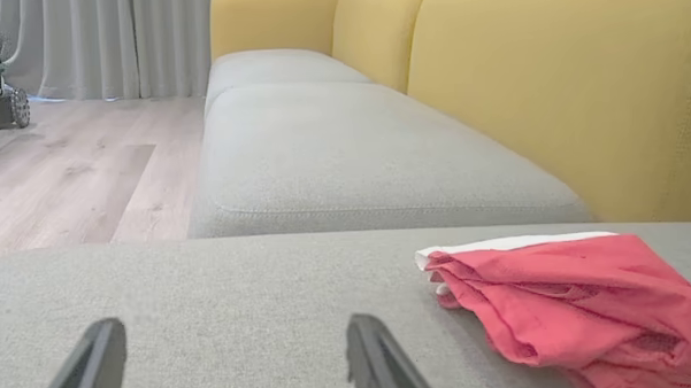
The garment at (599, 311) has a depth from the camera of 34.9 cm.
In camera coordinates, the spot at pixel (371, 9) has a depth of 227.4 cm.
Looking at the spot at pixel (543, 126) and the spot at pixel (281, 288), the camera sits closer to the spot at pixel (281, 288).
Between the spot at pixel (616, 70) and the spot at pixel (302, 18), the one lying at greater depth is the spot at pixel (302, 18).
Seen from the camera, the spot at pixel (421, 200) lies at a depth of 81.4 cm.
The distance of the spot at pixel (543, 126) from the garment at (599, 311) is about 77.2 cm.
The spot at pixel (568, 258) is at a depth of 38.5 cm.
